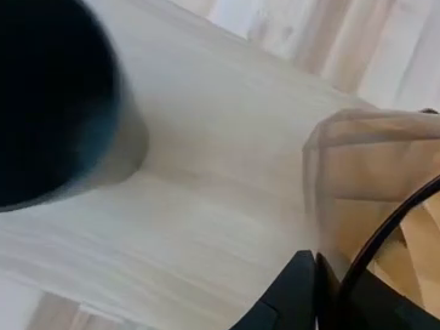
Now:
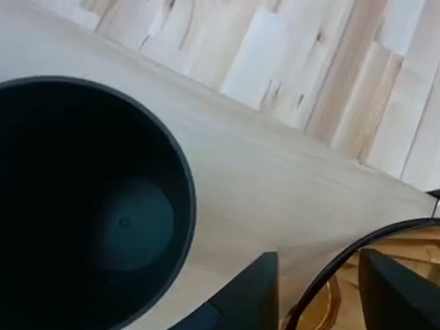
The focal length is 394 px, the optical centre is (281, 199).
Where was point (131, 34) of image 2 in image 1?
out of view
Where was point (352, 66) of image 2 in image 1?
out of view
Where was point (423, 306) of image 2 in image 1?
on the gripper
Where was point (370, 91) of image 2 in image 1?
[362, 23]
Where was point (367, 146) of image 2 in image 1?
[357, 81]
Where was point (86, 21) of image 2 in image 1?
out of view
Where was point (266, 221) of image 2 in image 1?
[239, 141]
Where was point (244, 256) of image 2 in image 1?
[217, 175]
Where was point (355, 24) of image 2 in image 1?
out of view
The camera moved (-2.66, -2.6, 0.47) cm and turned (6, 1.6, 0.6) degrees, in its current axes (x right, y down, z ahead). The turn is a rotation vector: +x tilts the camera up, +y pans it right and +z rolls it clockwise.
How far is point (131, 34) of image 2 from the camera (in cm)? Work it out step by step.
Match in image 1: out of view, so can't triangulate
Depth ≈ 40.1 cm
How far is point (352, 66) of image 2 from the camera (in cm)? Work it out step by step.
Match in image 1: out of view, so can't triangulate
Depth ≈ 45.6 cm
